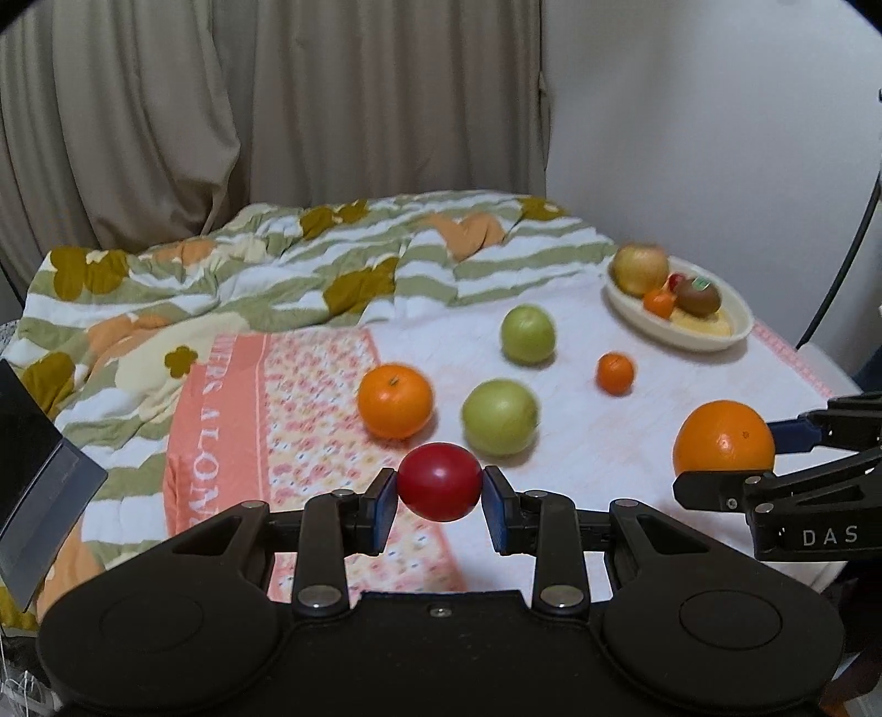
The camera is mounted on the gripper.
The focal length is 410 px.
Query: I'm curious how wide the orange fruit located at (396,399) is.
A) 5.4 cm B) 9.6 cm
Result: A
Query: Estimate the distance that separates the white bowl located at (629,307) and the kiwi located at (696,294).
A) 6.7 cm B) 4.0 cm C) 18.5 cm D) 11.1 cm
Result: D
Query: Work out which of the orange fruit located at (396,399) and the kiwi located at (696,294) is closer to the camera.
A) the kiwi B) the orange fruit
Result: B
